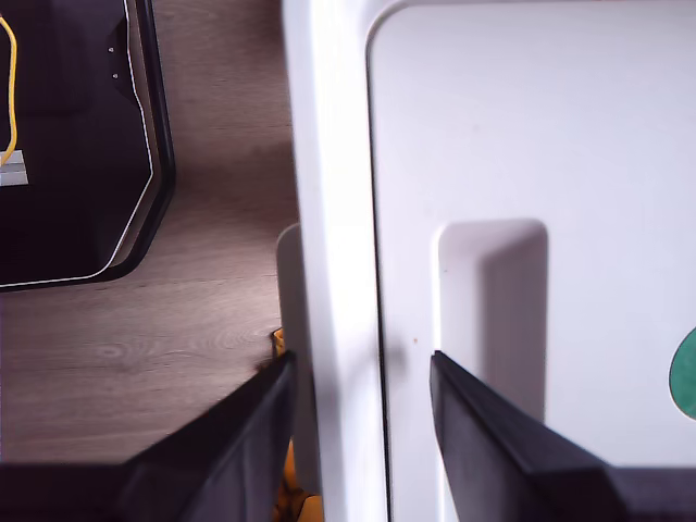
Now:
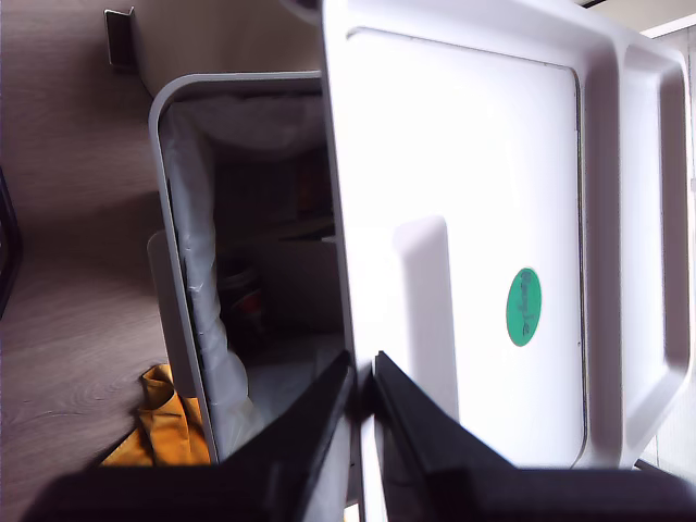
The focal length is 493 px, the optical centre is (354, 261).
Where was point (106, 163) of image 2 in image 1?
[268, 99]
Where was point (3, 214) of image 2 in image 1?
[161, 143]
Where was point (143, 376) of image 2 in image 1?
[273, 334]
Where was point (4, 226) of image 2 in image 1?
[161, 156]
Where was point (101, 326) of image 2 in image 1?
[241, 274]
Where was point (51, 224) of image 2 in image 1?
[206, 159]
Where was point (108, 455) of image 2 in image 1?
hidden
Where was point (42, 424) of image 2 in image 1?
[174, 362]
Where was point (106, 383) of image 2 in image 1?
[237, 333]
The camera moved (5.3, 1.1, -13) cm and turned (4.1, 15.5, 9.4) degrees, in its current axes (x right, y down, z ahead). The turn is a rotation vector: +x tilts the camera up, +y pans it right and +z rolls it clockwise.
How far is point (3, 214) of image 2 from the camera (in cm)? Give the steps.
Same point in image 1: (161, 143)
Lens distortion: small
Without the rotation = (161, 143) rotated by (-4.1, -15.5, -9.4) degrees = (-29, 213)
Parallax in x = -29 - 3 = -32 px
Pixels from centre = -29 - 354 = -383 px
Depth = (focal length · move right - pixels from centre · move ahead) / parallax = (493 · 5.3 - (-383) · (-13)) / (-32) = (2612.9 - 4979) / (-32) = -2366.1 / (-32) = 73.9 cm
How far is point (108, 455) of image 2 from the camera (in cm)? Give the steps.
Same point in image 1: hidden, so can't triangulate
Depth by eye ≈ 86.7 cm
